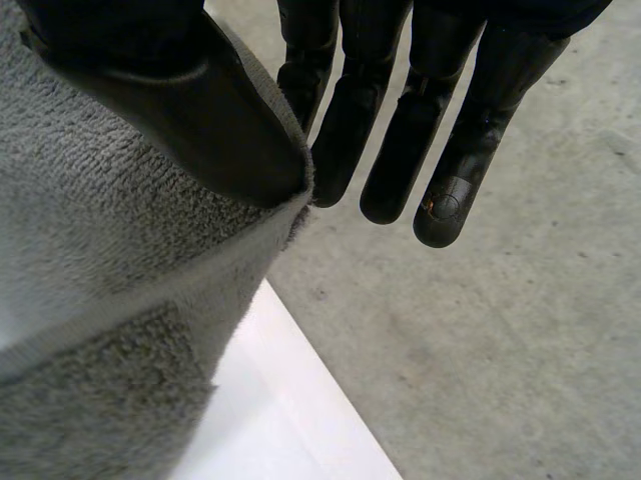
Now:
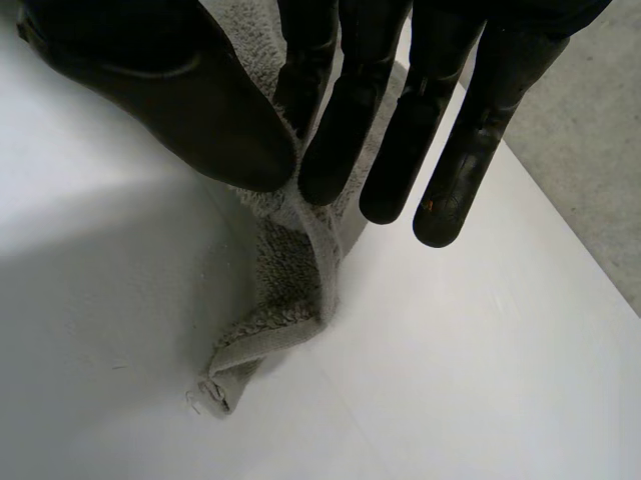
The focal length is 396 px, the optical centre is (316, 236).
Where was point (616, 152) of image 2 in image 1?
[379, 354]
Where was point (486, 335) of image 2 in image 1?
out of view
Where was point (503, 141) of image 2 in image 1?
[304, 336]
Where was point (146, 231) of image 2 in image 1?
out of view
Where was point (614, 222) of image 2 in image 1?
[385, 408]
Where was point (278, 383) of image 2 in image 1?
out of view
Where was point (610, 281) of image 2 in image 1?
[389, 458]
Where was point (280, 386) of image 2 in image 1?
out of view
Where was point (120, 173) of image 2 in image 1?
out of view
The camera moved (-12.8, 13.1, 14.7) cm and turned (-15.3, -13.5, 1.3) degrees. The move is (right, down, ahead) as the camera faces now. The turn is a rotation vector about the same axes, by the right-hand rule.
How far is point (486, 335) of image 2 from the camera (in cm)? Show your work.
Match in image 1: out of view, so can't triangulate
Depth by eye ≈ 26.1 cm
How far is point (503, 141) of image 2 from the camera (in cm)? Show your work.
Match in image 1: (304, 336)
Lens distortion: small
Corrected for the turn = (304, 336) rotated by (15.3, 13.5, -1.3) degrees = (399, 228)
Parallax in x = 399 - 503 = -104 px
Pixels from centre = 399 - 316 = 83 px
Depth = (focal length × move right - pixels from centre × move ahead) / parallax = (396 × (-12.8) - 83 × 14.7) / (-104) = (-5068.8 - 1220.1) / (-104) = -6288.9 / (-104) = 60.5 cm
